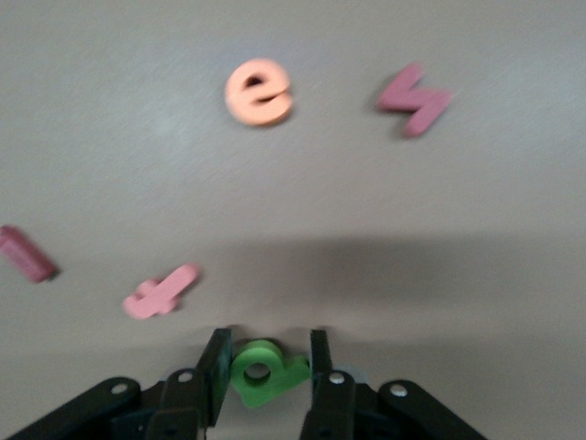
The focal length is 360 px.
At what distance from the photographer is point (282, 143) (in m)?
0.159

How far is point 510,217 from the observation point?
162 mm

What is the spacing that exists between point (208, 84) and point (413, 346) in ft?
0.500

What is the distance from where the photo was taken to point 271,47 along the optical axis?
15.6cm

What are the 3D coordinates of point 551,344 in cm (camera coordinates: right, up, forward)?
(12.2, -5.8, 16.7)

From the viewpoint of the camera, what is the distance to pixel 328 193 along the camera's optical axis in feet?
0.526

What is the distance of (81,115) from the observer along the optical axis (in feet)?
0.516

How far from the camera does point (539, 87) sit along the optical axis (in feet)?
0.517

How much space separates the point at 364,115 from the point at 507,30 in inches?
2.89

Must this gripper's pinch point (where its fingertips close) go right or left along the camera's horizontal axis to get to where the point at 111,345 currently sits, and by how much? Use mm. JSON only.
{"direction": "left", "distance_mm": 76}

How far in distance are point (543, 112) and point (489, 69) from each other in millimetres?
32

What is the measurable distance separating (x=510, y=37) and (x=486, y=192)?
0.227ft

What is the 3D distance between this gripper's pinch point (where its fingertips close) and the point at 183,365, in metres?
0.043

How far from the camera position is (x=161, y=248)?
0.531 feet

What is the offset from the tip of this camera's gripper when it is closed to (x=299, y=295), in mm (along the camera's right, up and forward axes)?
(13, 26, 0)

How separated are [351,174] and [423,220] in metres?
0.039

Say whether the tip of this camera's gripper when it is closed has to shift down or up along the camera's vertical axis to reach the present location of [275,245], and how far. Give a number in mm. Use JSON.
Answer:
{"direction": "up", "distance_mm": 49}

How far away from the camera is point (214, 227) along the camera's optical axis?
0.161 metres

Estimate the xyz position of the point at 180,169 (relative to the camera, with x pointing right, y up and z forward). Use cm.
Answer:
(-5.2, 2.4, 15.9)

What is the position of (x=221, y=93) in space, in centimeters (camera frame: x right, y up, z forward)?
(-3.3, 5.7, 15.7)

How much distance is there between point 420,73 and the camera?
156mm

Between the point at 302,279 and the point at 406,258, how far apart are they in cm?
4.9
